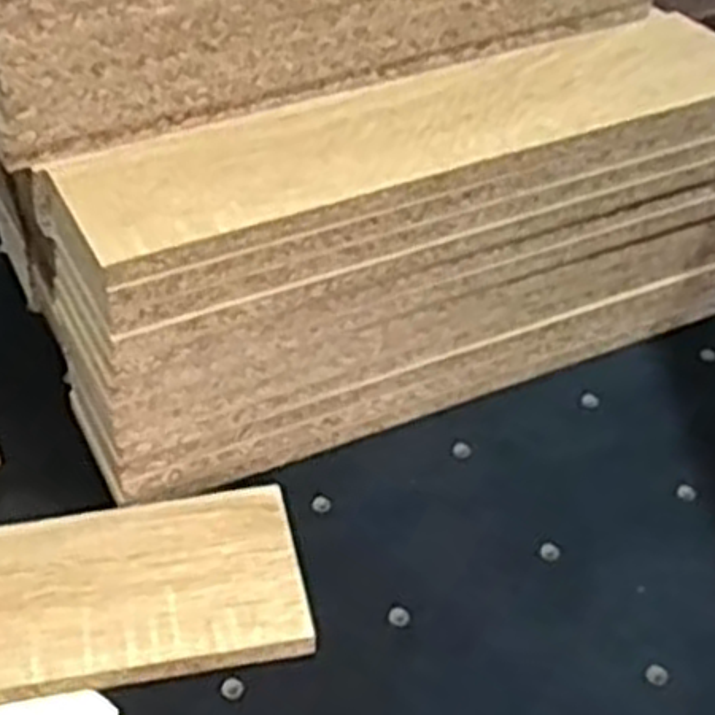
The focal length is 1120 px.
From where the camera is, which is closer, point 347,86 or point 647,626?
point 647,626

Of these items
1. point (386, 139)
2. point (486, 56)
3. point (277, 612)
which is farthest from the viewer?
point (486, 56)

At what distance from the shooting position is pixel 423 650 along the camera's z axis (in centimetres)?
49.6

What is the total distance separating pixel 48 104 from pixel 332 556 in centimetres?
25.2

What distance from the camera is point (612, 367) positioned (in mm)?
643

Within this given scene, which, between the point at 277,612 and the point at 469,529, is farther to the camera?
the point at 469,529

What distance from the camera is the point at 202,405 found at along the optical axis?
0.533 meters

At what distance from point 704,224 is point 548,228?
10.9 centimetres

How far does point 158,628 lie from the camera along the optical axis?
48.7 cm

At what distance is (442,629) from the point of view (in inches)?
19.84

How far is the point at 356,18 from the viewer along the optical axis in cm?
56.6

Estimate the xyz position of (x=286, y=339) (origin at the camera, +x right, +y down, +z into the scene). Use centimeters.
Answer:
(-3.4, -0.9, 53.6)

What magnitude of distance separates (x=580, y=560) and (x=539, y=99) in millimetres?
231

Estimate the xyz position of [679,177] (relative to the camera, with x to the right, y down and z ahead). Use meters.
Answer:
(0.168, -0.095, 0.600)

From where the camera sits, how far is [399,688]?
0.482m

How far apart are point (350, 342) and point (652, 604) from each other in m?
0.185

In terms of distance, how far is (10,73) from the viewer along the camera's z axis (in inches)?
19.60

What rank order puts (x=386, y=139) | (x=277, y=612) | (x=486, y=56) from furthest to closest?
(x=486, y=56) → (x=386, y=139) → (x=277, y=612)

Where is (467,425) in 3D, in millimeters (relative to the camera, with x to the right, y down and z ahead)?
(59, 36, 605)

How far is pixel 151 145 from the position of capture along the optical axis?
545 mm

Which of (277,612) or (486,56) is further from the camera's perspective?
(486,56)

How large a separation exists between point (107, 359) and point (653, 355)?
0.320m

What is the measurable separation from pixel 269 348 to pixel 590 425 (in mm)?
185
